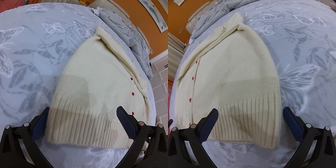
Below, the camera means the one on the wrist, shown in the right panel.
Let me know how far beyond pixel (x=288, y=99) pixel (x=194, y=105) sits along the viewing direction. Report lengths in cm. Answer: Roughly 6.8 centimeters.
please estimate depth for the cardigan at (x=234, y=72)
Report lengths in cm. Answer: Roughly 14.8 centimeters.
What's the additional depth of pixel (x=239, y=40) compared with pixel (x=302, y=44) in cm? Answer: Roughly 6.4 centimeters.
Any idea how far the cardigan at (x=234, y=72) is from pixel (x=288, y=99) in cm? Answer: Roughly 10.4 centimeters.
Tell me the distance from the viewpoint to pixel (x=258, y=92). Report lengths in cm. Answer: Roughly 11.0 centimeters.
Check if pixel (x=197, y=129) is closer to camera than pixel (x=279, y=139). (yes/no) Answer: Yes.
